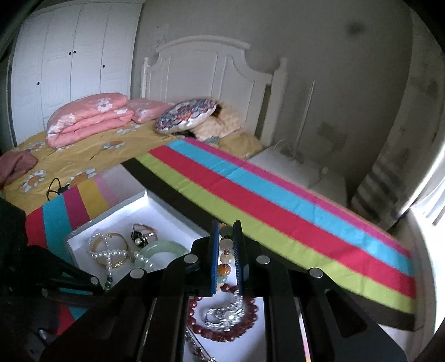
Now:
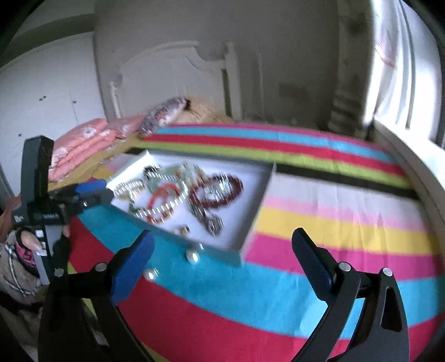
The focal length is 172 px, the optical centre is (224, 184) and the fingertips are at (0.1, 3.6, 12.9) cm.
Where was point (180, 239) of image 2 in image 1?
out of view
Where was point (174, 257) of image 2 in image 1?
out of view
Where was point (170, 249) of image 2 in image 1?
out of view
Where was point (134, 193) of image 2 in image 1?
[113, 264]
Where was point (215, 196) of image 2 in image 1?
[219, 323]
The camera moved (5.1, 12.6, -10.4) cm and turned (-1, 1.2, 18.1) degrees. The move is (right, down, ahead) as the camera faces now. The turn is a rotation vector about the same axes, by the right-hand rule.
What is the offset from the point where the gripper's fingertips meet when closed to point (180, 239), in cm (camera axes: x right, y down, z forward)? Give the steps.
In image 1: out of view, so can't triangulate
Depth ~ 17.7 cm
Right of the camera ~ -4.8 cm
Down from the camera ~ 6.0 cm
From the fingertips = (right, down, depth) - fingertips = (-4.8, 6.0, 17.7) - (0.1, 3.6, 12.9) = (-4.9, 2.4, 4.8) cm
Is that point where the fingertips would close? no
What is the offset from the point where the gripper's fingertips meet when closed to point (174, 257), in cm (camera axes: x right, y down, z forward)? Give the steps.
In image 1: out of view, so can't triangulate
Depth ~ 18.3 cm
Right of the camera ~ -5.9 cm
Down from the camera ~ 8.6 cm
From the fingertips = (right, down, depth) - fingertips = (-5.9, 8.6, 18.3) - (0.1, 3.6, 12.9) = (-6.0, 5.0, 5.4) cm
Is that point where the fingertips would close? no
